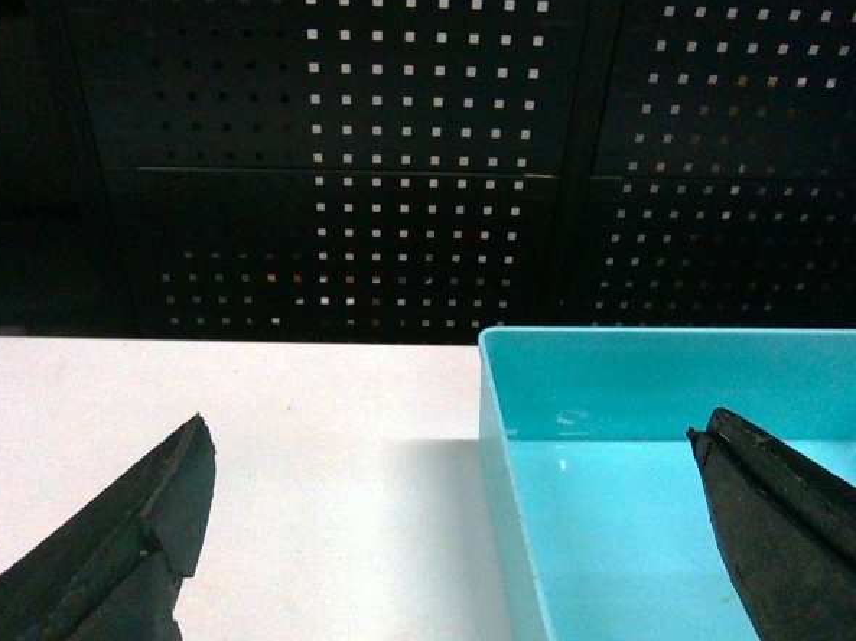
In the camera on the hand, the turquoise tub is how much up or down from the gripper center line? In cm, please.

Should be 23.6 centimeters down.

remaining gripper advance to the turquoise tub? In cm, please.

It's 14.9 centimeters.

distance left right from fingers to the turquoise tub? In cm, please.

Should be 11.4 centimeters right.

